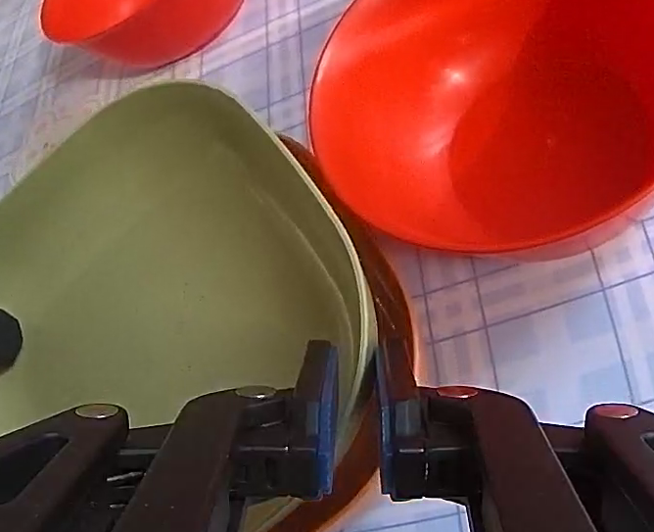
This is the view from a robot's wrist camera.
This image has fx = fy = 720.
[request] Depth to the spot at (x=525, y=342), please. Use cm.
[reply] approximately 20 centimetres
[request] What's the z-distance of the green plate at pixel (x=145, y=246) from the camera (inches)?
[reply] approximately 8 inches
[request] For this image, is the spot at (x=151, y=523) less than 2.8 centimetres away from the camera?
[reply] no
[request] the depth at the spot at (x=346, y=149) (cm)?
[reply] approximately 20 centimetres
